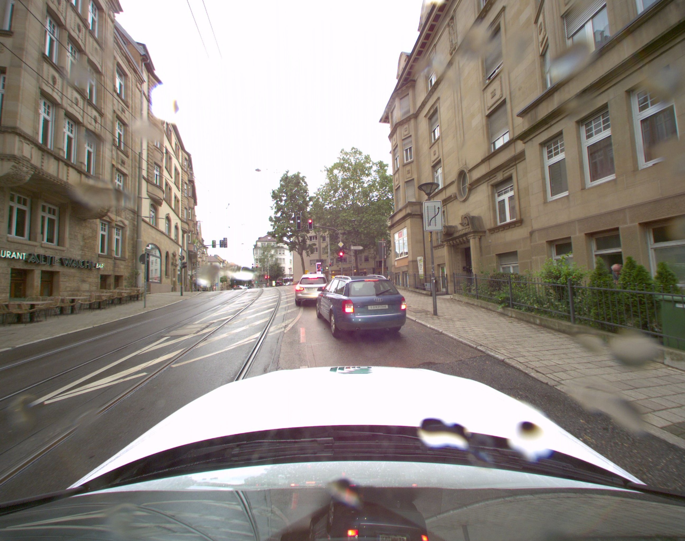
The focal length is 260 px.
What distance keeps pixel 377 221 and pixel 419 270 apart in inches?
1049

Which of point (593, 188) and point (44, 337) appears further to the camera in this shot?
point (44, 337)

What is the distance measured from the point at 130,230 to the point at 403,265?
19.5 meters

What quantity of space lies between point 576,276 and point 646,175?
268cm

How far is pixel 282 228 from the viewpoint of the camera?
1963 inches

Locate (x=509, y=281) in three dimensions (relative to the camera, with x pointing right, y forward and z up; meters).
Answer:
(4.91, 7.75, -0.37)

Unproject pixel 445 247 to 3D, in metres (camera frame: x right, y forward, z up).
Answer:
(5.57, 14.53, 1.18)

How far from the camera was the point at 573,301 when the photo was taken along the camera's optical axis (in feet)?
19.9

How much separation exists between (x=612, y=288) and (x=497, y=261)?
717 centimetres

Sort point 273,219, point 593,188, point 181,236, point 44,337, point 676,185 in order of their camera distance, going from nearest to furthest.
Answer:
1. point 676,185
2. point 593,188
3. point 44,337
4. point 181,236
5. point 273,219

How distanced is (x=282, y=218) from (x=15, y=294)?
4275cm

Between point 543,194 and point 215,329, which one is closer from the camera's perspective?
point 215,329

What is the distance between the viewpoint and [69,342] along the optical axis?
664 centimetres

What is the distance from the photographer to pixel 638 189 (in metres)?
5.92

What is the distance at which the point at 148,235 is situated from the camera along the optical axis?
68.2ft

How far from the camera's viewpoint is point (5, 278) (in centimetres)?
941

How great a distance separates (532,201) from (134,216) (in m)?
23.5

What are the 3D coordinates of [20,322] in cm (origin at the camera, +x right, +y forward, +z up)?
(-1209, 949, -195)

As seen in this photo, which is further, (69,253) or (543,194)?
(69,253)

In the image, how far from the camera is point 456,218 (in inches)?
572

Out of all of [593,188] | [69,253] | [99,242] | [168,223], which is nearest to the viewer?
[593,188]

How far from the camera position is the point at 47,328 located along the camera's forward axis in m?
8.60

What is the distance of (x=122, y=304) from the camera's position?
1467 centimetres
